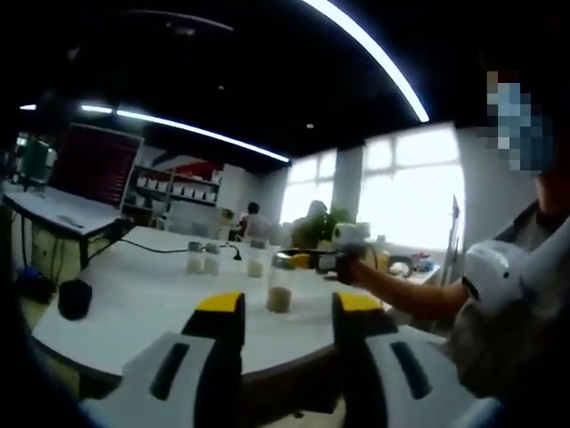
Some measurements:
Prompt: Answer this for the image: pixel 401,190 closer to the camera than pixel 326,152? Answer in JSON.
Response: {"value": true}

Prompt: What's the straight distance from pixel 340,187 over to pixel 230,276? Answer in m. Answer in JSON.
Response: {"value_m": 3.12}

Prompt: As seen in the photo, which lies farther from the camera: pixel 340,187 or pixel 428,196? Answer in JSON.
Response: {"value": "pixel 340,187"}

Prompt: pixel 230,276 further than 1.2 meters from cam
Answer in JSON.
Response: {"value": false}

Prompt: For this image, determine the depth of pixel 387,232. Answer in m. Answer in JSON.
Response: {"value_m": 2.46}

Prompt: Looking at this photo, what's the depth of pixel 248,190? Answer in m. Answer in JSON.
Response: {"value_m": 5.67}

Prompt: How much distance lies between pixel 387,232 and pixel 326,152, point to point? Answer in m. Answer in JSON.
Response: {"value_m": 2.24}

